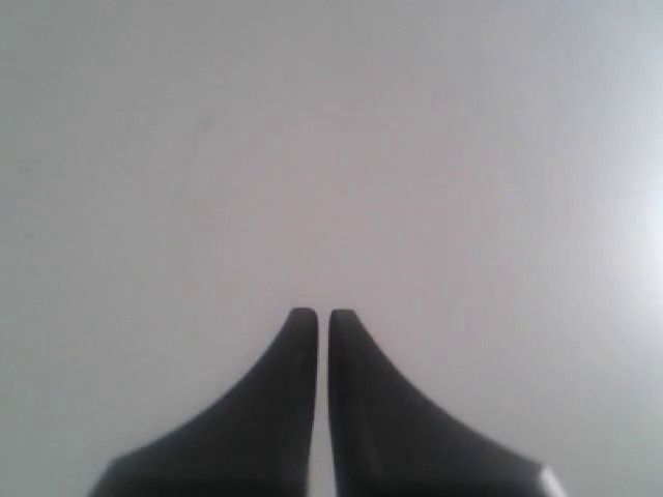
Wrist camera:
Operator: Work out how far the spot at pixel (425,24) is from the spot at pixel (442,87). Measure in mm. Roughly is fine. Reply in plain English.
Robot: About 49 mm apart.
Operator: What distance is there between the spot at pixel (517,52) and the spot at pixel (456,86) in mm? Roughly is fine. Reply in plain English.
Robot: About 64 mm, straight-line.
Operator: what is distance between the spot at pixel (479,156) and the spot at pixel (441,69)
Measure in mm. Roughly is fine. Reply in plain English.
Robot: Somewhere around 69 mm.
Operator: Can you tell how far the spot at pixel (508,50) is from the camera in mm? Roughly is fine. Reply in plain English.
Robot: Maybe 390 mm.
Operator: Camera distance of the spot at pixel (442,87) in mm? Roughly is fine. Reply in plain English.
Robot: That's 368 mm.
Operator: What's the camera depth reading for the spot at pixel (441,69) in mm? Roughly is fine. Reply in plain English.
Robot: 370 mm from the camera.
